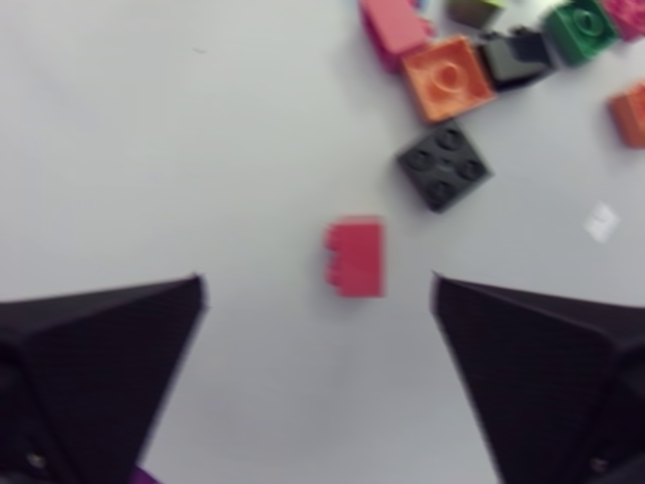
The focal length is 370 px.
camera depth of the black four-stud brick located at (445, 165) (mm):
153
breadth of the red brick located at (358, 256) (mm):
21
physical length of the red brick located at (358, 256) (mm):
34
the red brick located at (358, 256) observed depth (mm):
148
